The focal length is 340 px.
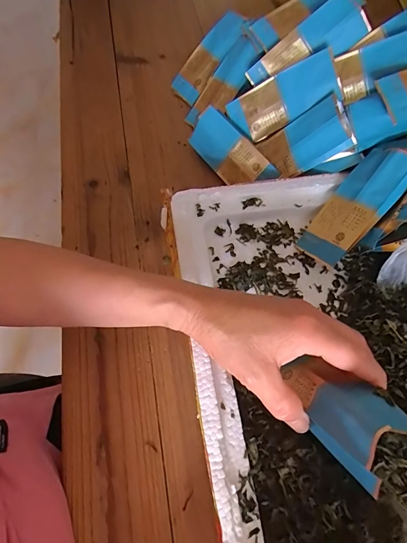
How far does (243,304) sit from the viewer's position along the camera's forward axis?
9.47 inches

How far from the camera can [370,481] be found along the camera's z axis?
0.19 m

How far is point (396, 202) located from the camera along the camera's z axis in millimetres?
328

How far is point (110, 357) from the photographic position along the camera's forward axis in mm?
332

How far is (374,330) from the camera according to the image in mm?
317

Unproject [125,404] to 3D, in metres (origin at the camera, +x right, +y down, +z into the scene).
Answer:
(-0.071, 0.121, 0.313)

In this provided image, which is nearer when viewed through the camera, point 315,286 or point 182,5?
point 315,286

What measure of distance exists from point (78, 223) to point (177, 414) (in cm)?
23.6

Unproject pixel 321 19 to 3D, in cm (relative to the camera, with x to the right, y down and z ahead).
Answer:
(13.0, -27.7, 37.7)

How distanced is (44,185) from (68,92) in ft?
2.94

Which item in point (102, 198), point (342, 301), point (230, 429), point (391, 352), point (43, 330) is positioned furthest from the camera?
point (43, 330)

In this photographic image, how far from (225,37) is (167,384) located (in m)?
0.46

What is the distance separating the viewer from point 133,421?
30.7cm

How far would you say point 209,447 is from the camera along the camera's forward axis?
25.4 cm

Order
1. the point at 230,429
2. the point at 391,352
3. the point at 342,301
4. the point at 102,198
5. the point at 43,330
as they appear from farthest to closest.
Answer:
the point at 43,330 > the point at 102,198 > the point at 342,301 > the point at 391,352 > the point at 230,429

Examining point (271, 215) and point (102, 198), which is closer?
point (271, 215)

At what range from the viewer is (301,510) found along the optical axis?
23.2 cm

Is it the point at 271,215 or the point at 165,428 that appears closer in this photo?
the point at 165,428

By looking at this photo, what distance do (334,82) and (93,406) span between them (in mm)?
404

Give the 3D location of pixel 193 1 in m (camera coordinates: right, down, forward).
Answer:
(-0.020, -0.527, 0.669)

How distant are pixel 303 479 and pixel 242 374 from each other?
0.271 feet

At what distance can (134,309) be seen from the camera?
0.25 m

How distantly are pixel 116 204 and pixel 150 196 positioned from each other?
43mm
